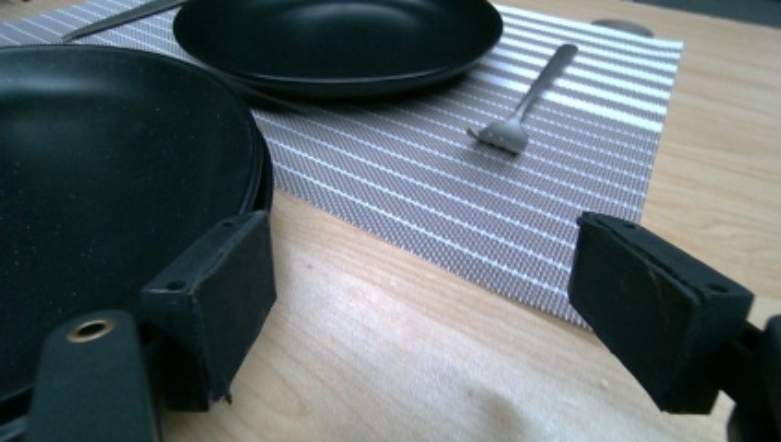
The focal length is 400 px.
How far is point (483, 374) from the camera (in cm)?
12.4
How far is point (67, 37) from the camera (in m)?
0.28
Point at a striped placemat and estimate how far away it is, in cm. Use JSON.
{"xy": [477, 207], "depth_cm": 17.6}
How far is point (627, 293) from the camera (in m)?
0.08
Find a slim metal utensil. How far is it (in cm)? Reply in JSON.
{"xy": [503, 133], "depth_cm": 20.8}
